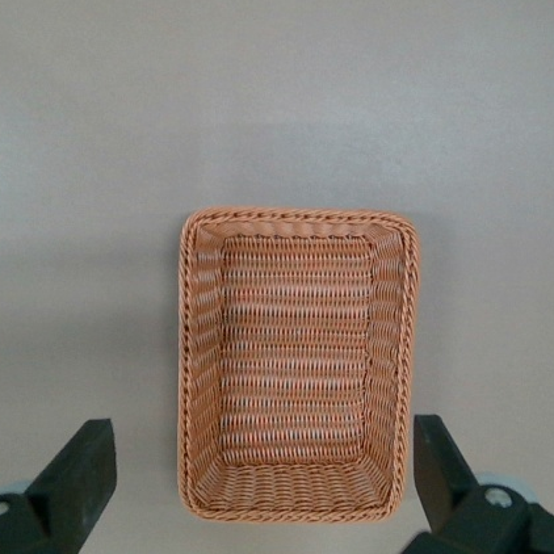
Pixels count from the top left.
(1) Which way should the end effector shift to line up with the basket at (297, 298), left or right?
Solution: right
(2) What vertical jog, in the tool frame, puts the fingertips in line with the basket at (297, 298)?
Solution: down by 0.055m
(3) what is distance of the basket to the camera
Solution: 0.584m
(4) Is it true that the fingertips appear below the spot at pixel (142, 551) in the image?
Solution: no
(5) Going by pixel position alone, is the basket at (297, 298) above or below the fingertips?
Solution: above
